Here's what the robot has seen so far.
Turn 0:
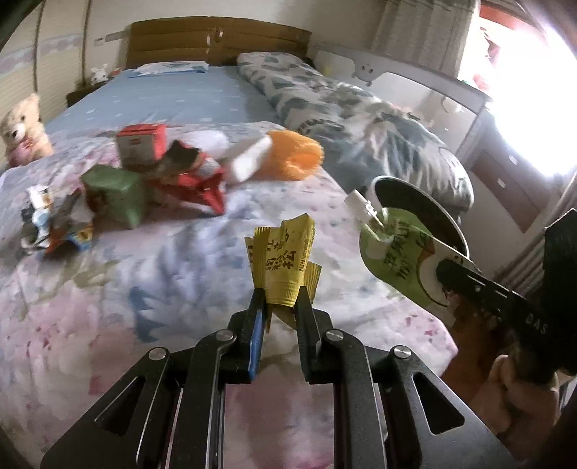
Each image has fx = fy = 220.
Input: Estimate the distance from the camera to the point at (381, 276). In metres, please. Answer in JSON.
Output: {"result_m": 0.149}
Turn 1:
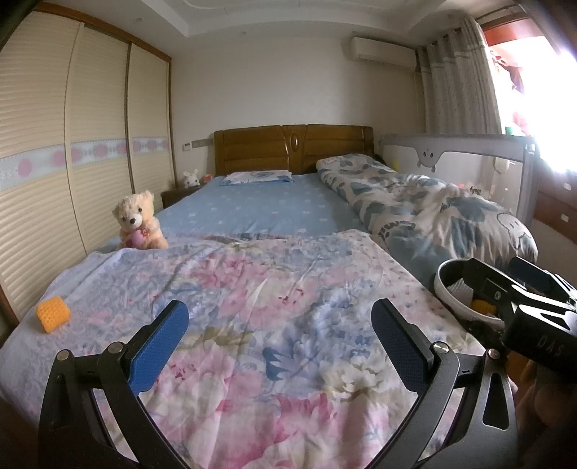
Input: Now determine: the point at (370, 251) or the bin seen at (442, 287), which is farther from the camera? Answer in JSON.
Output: {"result": "point at (370, 251)"}
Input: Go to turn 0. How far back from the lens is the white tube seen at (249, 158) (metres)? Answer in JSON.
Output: {"result_m": 0.238}
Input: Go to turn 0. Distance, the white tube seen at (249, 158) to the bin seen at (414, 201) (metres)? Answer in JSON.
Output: {"result_m": 0.310}
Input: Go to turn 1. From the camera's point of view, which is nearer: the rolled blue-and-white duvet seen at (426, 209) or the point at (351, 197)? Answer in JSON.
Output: {"result": "rolled blue-and-white duvet seen at (426, 209)"}
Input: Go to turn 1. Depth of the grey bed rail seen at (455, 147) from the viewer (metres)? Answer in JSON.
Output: {"result_m": 0.899}
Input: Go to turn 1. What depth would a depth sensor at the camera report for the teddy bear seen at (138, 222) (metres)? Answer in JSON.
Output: {"result_m": 0.540}
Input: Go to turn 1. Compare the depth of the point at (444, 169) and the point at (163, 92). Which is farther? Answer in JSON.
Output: {"result": "point at (163, 92)"}
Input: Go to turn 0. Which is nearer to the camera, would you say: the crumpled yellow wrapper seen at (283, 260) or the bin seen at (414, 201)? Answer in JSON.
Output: {"result": "crumpled yellow wrapper"}
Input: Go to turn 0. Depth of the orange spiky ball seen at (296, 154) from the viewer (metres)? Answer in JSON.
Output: {"result_m": 0.261}
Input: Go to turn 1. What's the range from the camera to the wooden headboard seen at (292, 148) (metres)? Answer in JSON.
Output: {"result_m": 2.205}
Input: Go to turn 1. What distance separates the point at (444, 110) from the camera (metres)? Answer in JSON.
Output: {"result_m": 1.502}
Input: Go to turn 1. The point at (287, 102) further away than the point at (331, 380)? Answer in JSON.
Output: {"result": true}
